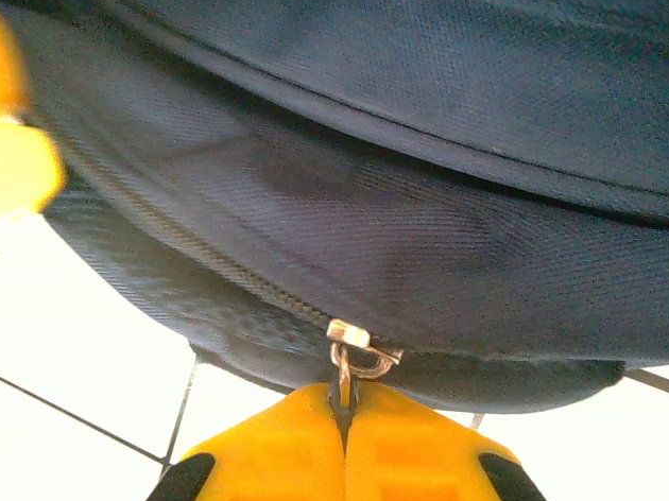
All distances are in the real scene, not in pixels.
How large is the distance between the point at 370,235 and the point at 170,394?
115mm

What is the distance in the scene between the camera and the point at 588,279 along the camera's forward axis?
0.081 m

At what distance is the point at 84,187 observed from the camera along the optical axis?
10.7 cm

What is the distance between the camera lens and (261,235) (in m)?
0.086

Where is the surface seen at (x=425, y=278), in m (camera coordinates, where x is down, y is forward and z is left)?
(0.006, 0.086, -0.019)

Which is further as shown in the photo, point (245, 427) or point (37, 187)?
point (37, 187)

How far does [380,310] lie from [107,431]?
0.144 meters

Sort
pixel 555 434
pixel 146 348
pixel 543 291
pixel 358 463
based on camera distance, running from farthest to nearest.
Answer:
pixel 146 348 → pixel 555 434 → pixel 543 291 → pixel 358 463

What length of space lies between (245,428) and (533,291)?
0.060 metres

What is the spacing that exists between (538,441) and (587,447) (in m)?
0.014

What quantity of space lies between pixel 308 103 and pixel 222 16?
2.8cm

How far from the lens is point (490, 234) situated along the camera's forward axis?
0.287ft

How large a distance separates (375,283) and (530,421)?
0.086 meters

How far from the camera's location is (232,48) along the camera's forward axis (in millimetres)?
94

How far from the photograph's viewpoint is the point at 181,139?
3.73 inches

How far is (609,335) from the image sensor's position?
0.080 m

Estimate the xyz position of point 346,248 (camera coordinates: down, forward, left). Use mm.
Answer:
(0, 86, -3)

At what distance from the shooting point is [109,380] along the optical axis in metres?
0.164

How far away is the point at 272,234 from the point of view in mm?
86

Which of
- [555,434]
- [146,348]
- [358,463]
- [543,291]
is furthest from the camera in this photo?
[146,348]

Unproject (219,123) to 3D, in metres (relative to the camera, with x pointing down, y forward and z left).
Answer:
(-0.030, 0.099, 0.027)

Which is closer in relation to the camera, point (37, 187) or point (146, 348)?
point (37, 187)

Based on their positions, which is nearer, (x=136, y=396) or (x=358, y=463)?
(x=358, y=463)
